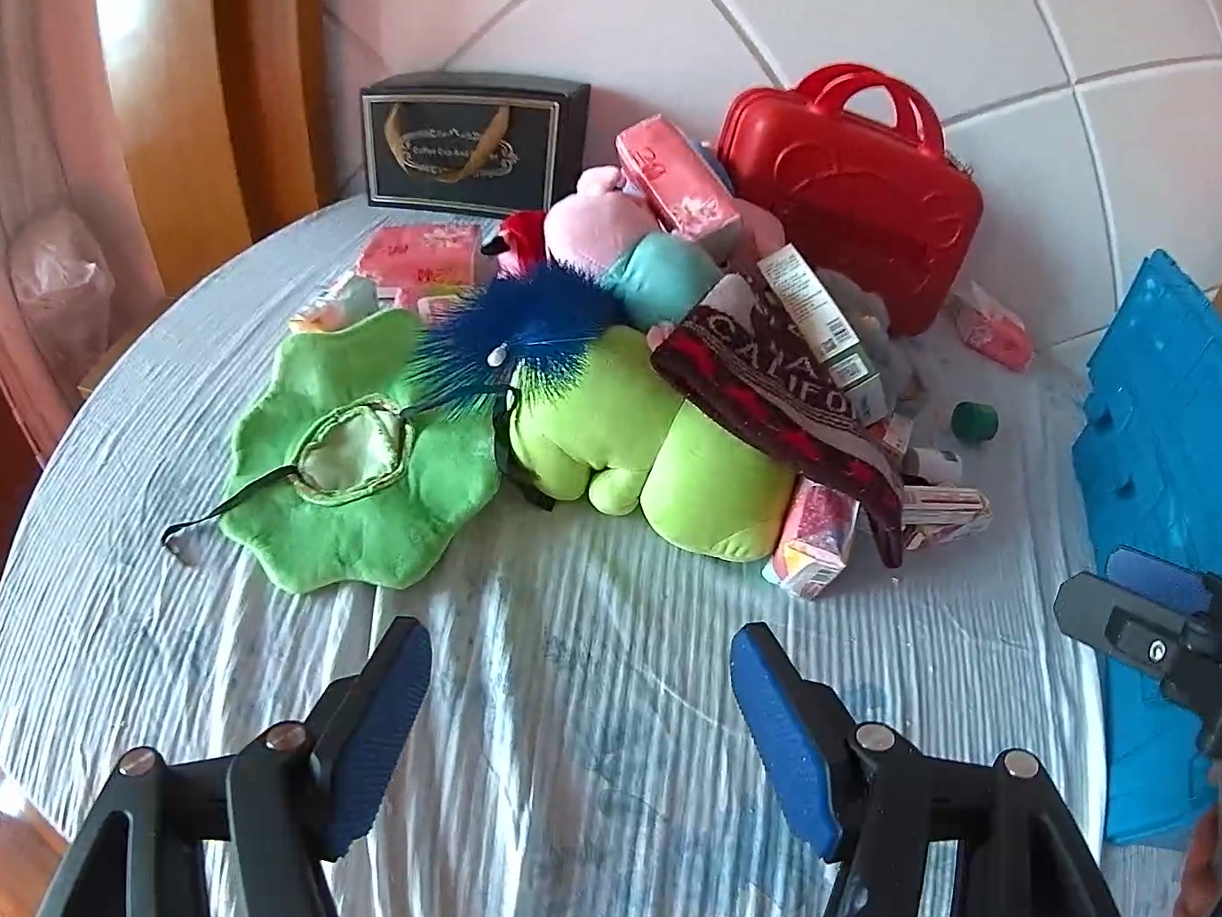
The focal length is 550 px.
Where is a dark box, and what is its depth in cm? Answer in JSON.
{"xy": [476, 144], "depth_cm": 55.5}
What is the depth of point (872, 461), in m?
0.298
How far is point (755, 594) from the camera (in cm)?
34.5
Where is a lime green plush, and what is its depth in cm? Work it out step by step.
Position in the image: (619, 441)
Opposite edges: (568, 390), (753, 559)
Size in the image = sqrt((753 - 568)^2 + (559 - 390)^2) = 251 px
Actual size ≈ 15.7 cm
Distance from the camera = focal length * actual size / size in the image = 550 * 15.7 / 251 = 34.4 cm
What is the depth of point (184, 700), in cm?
26.8
